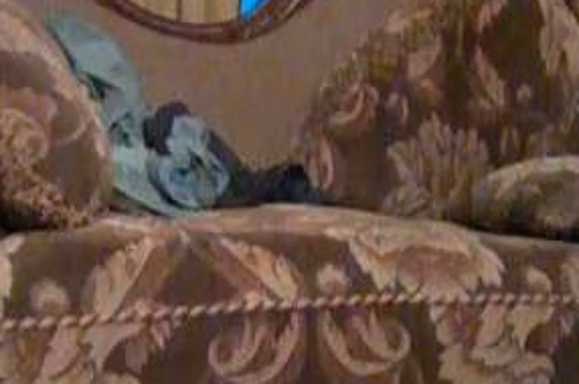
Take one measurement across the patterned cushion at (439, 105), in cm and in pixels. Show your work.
Physical size ~ 74.6 cm
Endpoints: (313, 180), (577, 25)
Size in the image = sqrt((577 - 313)**2 + (180 - 25)**2) = 306 px
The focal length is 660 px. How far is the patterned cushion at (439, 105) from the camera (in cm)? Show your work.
Distance = focal length * physical size / size in the image = 660 * 74.6 / 306 = 160.9 cm
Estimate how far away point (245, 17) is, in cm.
178.4
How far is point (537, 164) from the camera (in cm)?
131.6
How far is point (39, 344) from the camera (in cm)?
82.9
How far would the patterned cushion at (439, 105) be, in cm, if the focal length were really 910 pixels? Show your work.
Distance = focal length * physical size / size in the image = 910 * 74.6 / 306 = 221.8 cm
